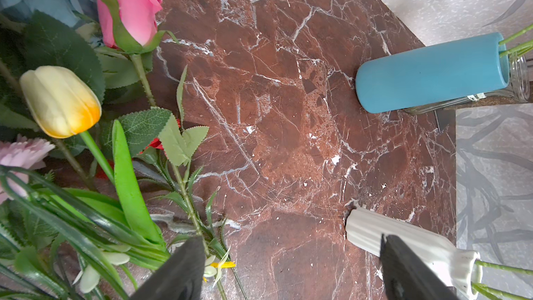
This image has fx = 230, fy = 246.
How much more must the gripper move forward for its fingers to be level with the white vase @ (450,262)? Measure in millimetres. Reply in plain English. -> In the gripper's forward direction, the gap from the tips to the white vase @ (450,262) measures 123 mm.
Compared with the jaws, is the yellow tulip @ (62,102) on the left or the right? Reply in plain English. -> The yellow tulip @ (62,102) is positioned to the gripper's left.
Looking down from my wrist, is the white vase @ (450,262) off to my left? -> Nope
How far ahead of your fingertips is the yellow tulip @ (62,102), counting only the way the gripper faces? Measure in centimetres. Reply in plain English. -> To be level with the yellow tulip @ (62,102), the gripper must still advance 7.3 cm.
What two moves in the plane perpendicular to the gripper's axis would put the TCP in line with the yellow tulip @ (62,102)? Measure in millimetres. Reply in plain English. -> In the gripper frame, pointing the fingers straight at the yellow tulip @ (62,102) calls for a shift of 146 mm left and 29 mm up.
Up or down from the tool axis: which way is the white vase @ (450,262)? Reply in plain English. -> In gripper coordinates, the vertical direction toward the white vase @ (450,262) is down.
